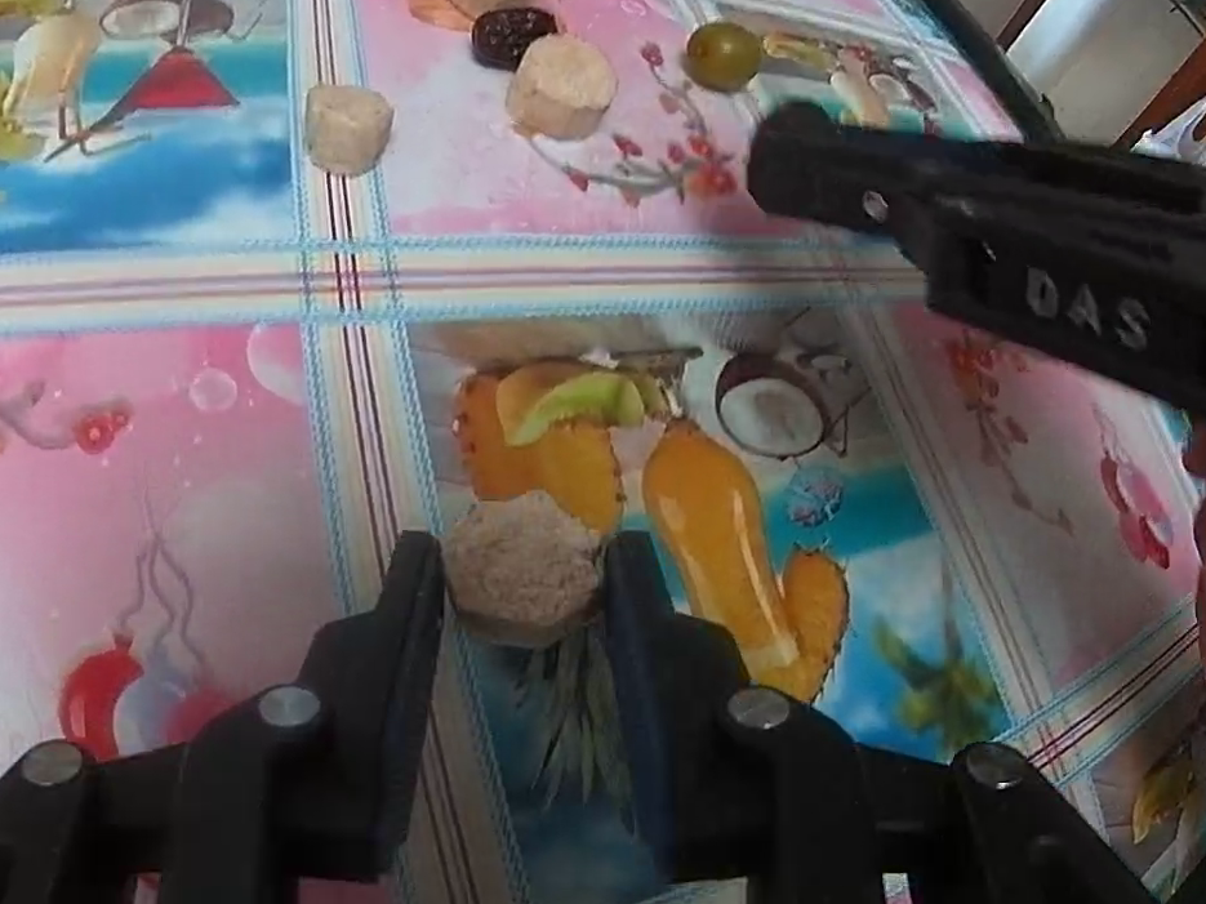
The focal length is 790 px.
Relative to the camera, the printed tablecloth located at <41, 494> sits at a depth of 127mm.
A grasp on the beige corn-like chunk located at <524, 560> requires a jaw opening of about 23mm.
